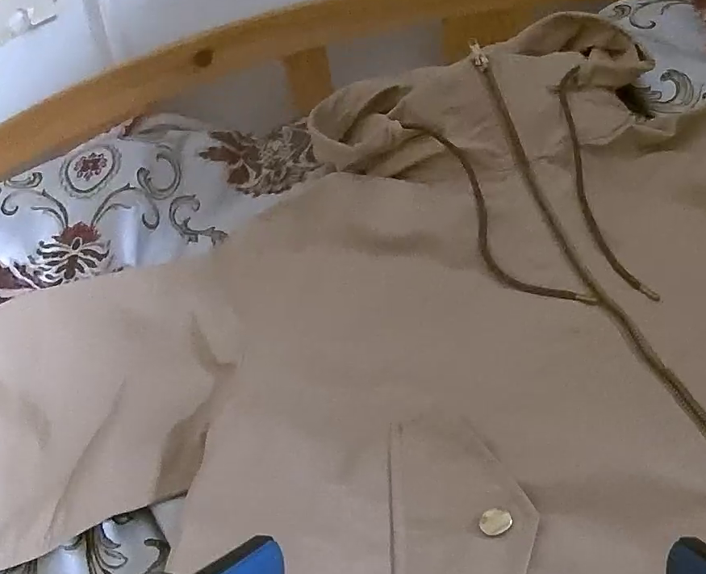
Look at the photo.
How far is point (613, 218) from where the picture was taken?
Maybe 16.8 inches.

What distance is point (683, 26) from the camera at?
Maybe 21.0 inches.

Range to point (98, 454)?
The camera is 13.1 inches from point (98, 454).

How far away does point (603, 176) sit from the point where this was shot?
Somewhere near 17.7 inches.

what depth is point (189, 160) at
Somewhere near 23.5 inches.

